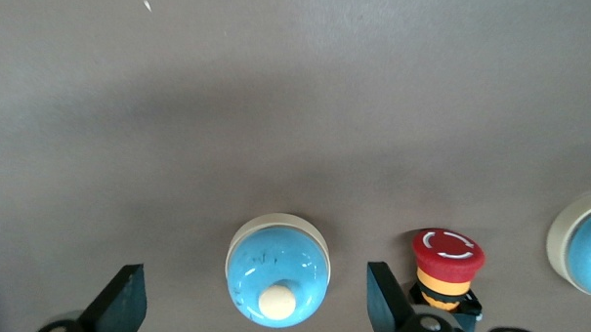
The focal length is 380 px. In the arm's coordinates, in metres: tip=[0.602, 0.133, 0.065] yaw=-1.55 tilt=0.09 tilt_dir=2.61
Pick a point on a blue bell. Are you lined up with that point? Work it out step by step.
Blue bell: at (276, 269)
Where the gripper would land: (267, 207)
Offset right in the picture ≈ 0.008 m
Offset up in the picture ≈ -0.021 m
Picture right, in the arm's axes = (cos(yaw), sin(yaw)) = (cos(-1.55), sin(-1.55)) = (0.021, -1.000)
Picture up, in the arm's axes = (-sin(yaw), cos(yaw)) = (1.000, 0.021)
Move = offset right · picture right + offset up · picture up = 0.008 · (0.021, -1.000) + (-0.021) · (1.000, 0.021) = (-0.021, -0.008) m
New position = tip + move = (0.602, 0.133) + (-0.021, -0.008) = (0.581, 0.125) m
Length of the move = √((-0.021)² + (-0.008)²) = 0.022 m
Lined up (within 0.02 m)? 0.022 ≥ 0.02, so no
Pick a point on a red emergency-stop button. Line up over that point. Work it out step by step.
Red emergency-stop button: at (446, 263)
Where the gripper would land: (267, 207)
Offset right in the picture ≈ 0.100 m
Offset up in the picture ≈ -0.019 m
Picture right, in the arm's axes = (cos(yaw), sin(yaw)) = (cos(-1.55), sin(-1.55)) = (0.021, -1.000)
Picture up, in the arm's axes = (-sin(yaw), cos(yaw)) = (1.000, 0.021)
Move = offset right · picture right + offset up · picture up = 0.100 · (0.021, -1.000) + (-0.019) · (1.000, 0.021) = (-0.017, -0.100) m
New position = tip + move = (0.602, 0.133) + (-0.017, -0.100) = (0.585, 0.033) m
Length of the move = √((-0.017)² + (-0.100)²) = 0.101 m
Lined up before moving (within 0.02 m)? 0.101 ≥ 0.02, so no
